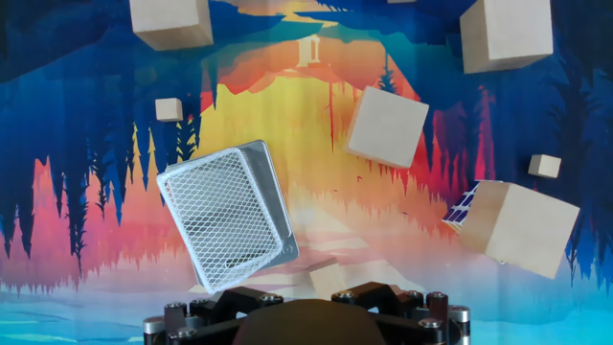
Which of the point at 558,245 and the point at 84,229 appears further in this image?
the point at 84,229

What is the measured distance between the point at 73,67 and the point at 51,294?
0.234m

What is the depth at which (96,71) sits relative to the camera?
44.1cm

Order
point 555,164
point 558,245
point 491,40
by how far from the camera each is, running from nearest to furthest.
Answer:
point 558,245 → point 491,40 → point 555,164

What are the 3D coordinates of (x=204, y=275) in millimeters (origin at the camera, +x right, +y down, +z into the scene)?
(-94, 86, 386)

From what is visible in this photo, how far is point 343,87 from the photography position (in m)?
0.445

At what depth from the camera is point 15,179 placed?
0.442 m

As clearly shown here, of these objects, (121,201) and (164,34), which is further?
(121,201)

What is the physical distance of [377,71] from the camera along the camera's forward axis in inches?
17.53

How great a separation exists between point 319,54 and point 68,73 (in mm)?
256

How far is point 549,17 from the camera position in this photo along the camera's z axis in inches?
15.18

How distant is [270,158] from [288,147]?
2.3 cm

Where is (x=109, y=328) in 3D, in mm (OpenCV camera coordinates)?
(-207, 154, 448)

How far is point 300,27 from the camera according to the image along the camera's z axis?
443 mm

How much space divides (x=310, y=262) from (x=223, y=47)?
238mm

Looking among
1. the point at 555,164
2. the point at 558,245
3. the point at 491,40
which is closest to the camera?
the point at 558,245

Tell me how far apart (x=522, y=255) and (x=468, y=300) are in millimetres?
136

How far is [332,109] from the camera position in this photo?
0.446 metres

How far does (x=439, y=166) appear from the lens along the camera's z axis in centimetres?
44.8

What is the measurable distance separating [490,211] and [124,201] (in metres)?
0.349

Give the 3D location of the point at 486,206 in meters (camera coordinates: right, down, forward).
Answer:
(0.146, 0.023, 0.360)

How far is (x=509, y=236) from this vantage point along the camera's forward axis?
1.097 feet
